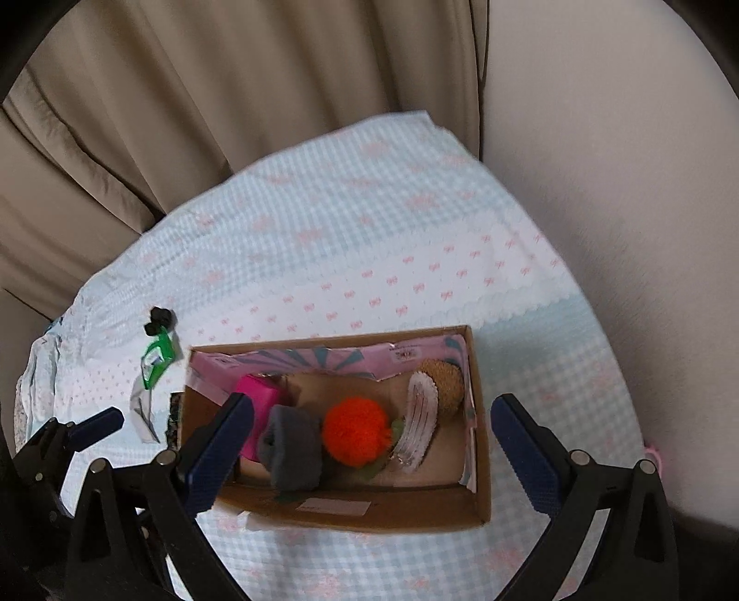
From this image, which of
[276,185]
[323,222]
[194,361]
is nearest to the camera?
[194,361]

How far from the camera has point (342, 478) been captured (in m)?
0.279

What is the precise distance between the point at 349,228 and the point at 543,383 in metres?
0.354

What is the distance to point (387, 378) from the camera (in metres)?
0.310

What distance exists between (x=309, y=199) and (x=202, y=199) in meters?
0.301

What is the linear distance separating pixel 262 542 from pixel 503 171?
2.908 feet

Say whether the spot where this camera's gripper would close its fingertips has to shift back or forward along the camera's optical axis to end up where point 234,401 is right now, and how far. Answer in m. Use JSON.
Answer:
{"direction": "back", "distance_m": 0.034}

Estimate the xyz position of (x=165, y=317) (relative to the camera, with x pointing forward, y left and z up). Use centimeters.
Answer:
(43.5, 38.7, -0.1)

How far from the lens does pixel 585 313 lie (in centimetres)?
30.0

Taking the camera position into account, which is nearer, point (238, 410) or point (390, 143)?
point (238, 410)

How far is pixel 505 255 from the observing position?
1.161ft

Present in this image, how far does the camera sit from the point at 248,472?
30.1 cm

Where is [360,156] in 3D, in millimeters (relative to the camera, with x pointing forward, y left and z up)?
(482, 19, 306)

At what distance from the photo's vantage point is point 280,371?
327 mm

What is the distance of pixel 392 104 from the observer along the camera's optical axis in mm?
595

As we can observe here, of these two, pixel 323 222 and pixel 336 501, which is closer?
pixel 336 501

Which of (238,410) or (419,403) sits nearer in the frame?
(238,410)

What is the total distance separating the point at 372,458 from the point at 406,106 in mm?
788

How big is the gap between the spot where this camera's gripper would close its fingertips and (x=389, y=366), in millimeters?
155

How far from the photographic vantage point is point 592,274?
41.1 centimetres

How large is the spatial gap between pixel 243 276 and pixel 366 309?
235 mm

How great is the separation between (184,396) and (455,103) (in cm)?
85.3

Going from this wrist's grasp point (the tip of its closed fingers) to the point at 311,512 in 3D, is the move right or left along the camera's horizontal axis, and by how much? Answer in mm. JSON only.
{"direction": "left", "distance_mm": 53}

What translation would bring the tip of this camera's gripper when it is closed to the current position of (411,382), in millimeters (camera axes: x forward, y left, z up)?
(139, -39, -27)

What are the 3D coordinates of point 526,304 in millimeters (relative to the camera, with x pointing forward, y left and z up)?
(320, -198, 16)

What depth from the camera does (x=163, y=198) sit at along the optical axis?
1.975 feet

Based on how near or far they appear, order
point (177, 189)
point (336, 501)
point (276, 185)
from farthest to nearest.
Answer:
point (177, 189), point (276, 185), point (336, 501)
